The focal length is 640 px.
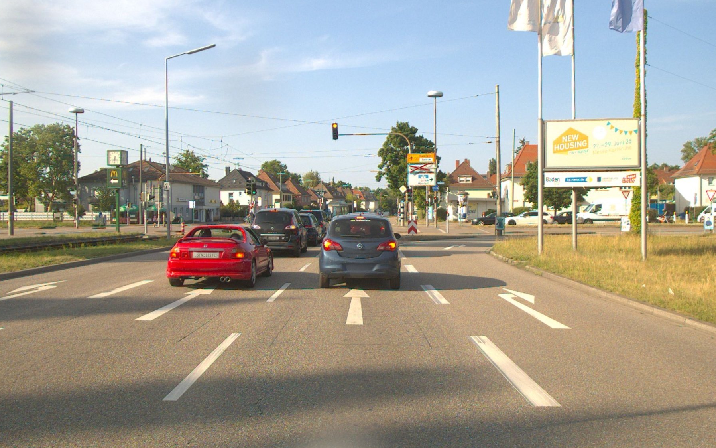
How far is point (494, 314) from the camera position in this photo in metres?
9.89

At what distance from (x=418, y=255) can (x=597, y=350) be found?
16.5m

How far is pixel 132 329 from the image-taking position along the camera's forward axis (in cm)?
825

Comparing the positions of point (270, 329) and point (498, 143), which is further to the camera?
point (498, 143)

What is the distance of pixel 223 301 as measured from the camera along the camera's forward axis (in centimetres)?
1094

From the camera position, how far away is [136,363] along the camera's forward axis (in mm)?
6413

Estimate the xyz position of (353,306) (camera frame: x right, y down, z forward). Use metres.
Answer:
(-0.07, 1.30, 10.58)

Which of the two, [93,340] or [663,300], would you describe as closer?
[93,340]

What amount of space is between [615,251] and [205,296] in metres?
16.6

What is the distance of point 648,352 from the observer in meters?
7.33

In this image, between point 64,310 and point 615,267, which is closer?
point 64,310

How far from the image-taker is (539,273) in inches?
679

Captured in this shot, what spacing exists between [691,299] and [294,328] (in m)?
7.14

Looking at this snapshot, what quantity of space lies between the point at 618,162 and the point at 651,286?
8.54 meters

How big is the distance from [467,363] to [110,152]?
4140 centimetres

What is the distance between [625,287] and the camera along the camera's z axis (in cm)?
1263

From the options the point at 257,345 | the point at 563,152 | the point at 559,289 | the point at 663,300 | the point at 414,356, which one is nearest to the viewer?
the point at 414,356

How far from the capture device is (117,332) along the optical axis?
318 inches

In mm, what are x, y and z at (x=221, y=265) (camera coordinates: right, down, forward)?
(-2623, 765, 12408)

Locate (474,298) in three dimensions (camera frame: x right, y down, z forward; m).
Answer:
(2.15, 1.31, 11.86)

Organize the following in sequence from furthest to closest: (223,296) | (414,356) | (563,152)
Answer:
(563,152) > (223,296) > (414,356)

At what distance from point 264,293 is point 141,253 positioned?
38.2ft

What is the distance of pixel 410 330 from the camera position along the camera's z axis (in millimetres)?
8498
